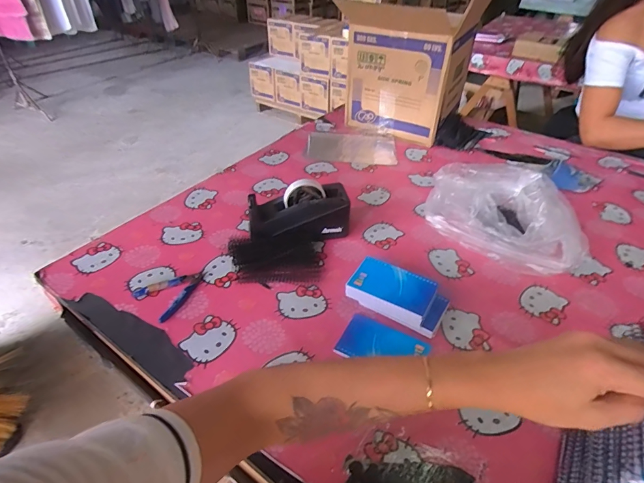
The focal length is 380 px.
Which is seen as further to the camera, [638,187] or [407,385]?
[638,187]

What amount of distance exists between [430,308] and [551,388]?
0.317m

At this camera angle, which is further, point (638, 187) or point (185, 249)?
point (638, 187)

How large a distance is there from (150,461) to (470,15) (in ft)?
3.640

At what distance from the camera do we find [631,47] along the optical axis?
3.309 feet

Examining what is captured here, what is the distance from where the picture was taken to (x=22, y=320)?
1817mm

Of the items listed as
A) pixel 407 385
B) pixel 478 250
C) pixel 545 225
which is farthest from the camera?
pixel 478 250

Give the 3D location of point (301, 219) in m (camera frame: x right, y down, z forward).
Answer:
(-0.041, -0.044, 0.755)

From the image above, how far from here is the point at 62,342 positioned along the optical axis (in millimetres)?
1713

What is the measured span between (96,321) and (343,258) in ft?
1.491

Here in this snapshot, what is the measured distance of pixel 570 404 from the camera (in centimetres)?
29.5

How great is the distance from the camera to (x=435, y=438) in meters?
0.492

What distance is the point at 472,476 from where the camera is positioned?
0.461 metres

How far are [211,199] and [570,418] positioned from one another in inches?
31.95

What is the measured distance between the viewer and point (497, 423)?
51.3cm

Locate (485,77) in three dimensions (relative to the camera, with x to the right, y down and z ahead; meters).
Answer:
(0.962, -0.962, 2.222)

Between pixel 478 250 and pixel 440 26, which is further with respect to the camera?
pixel 440 26

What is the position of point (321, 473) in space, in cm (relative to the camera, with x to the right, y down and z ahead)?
(0.0, 28.3, 46.2)

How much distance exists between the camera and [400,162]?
107.5 centimetres

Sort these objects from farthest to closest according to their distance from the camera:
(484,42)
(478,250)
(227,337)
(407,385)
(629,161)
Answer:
(484,42)
(629,161)
(478,250)
(227,337)
(407,385)

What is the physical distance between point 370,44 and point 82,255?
3.000ft

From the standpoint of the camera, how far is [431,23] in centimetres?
95.9

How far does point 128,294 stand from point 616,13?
1390mm
